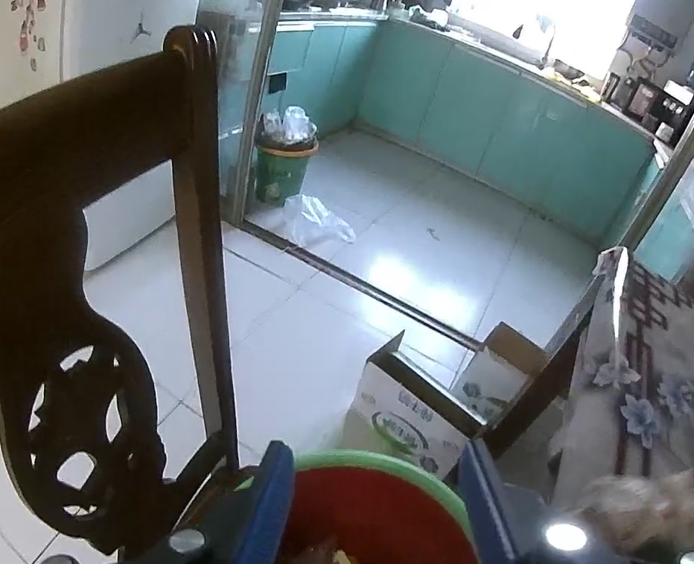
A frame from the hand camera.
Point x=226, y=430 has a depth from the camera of 0.54 meters.
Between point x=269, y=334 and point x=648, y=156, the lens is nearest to point x=269, y=334.
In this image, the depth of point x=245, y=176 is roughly 1.67 meters.
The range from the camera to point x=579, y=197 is 2.40 meters.
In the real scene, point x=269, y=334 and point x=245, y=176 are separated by 0.65 meters, point to point.
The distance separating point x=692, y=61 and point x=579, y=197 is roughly 1.22 meters.
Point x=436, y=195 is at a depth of 2.37 meters.
